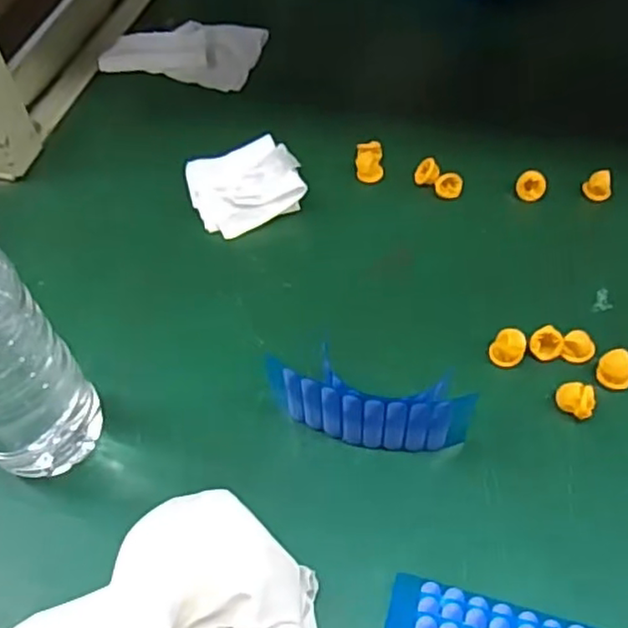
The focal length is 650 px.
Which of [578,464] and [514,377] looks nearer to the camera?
[578,464]

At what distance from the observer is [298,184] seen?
47.8 centimetres

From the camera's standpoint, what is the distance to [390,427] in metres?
0.346

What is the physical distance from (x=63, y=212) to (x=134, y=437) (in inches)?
8.29

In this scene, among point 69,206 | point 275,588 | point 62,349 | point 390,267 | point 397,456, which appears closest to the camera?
point 275,588

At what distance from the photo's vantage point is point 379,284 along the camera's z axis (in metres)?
0.451

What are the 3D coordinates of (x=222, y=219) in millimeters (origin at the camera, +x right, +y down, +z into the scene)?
(-66, -68, 477)

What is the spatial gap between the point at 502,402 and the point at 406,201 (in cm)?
18.5

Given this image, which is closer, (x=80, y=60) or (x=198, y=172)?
(x=198, y=172)

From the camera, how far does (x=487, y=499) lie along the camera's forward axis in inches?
13.55

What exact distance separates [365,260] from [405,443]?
15.5 cm

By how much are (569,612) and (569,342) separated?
15.9 cm

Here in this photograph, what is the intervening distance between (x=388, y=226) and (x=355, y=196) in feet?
0.126

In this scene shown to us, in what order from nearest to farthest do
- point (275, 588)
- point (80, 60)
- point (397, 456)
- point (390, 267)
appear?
1. point (275, 588)
2. point (397, 456)
3. point (390, 267)
4. point (80, 60)

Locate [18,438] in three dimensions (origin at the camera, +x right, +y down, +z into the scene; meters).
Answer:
(-0.144, 0.061, 0.319)

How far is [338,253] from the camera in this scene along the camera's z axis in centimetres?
47.0

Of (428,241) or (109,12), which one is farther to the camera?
(109,12)

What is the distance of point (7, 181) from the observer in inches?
20.75

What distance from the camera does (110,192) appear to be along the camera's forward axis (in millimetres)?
521

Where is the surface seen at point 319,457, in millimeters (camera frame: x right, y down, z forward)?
(3, 82, 366)

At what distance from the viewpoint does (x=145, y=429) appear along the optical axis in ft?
1.240

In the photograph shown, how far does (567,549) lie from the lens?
328 mm

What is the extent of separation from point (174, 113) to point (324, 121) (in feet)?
0.434
